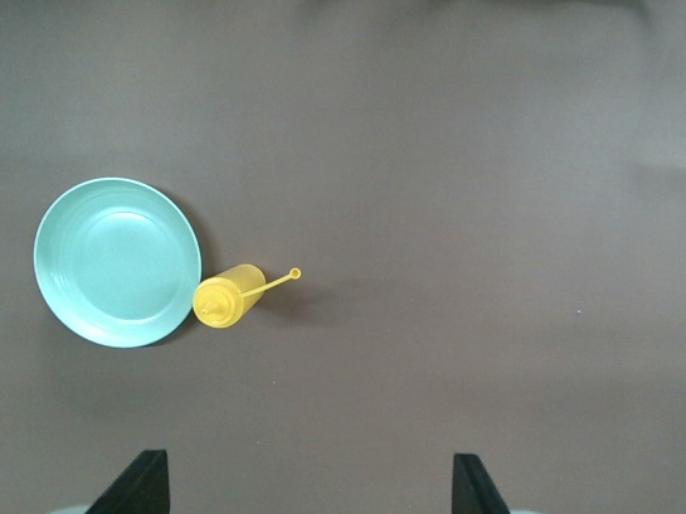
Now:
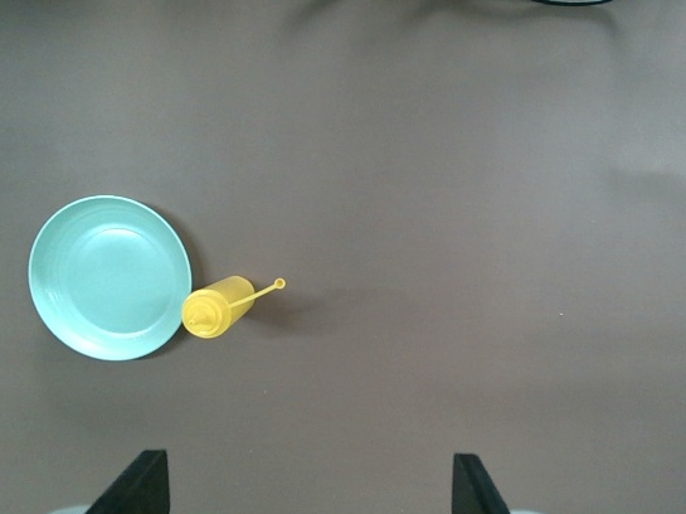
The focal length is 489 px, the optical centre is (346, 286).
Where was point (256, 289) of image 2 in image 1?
[268, 278]
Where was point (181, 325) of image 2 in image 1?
[191, 313]
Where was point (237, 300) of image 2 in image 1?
[250, 289]
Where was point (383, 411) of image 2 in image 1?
[393, 405]
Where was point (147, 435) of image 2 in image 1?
[152, 426]
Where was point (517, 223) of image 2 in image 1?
[538, 217]
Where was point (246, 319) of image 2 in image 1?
[256, 308]
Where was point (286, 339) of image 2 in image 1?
[296, 330]
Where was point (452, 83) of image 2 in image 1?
[476, 70]
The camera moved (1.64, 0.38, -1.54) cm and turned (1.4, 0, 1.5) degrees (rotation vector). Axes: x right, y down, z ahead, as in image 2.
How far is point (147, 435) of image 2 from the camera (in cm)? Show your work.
Match in image 1: (152, 426)
Lens distortion: small
With the camera's turn undone = (152, 426) rotated by (-1.4, 0, -1.5) degrees = (154, 444)
Parallax in y = 444 − 435 = 9 px, too small to triangulate
Depth by eye ≈ 62.7 cm
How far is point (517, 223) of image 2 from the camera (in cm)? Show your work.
Match in image 1: (538, 217)
Lens distortion: small
With the camera's turn undone = (538, 217) rotated by (-1.4, 0, -1.5) degrees = (536, 224)
Parallax in x = 536 − 517 = 19 px
Pixels from centre = 536 − 346 = 190 px
Depth = (focal length × move right − pixels from centre × move ahead) ÷ parallax = (489 × 1.64 − 190 × (-1.54)) ÷ 19 = (801.96 − (-292.6)) ÷ 19 = 1094.56 ÷ 19 = 57.6 cm
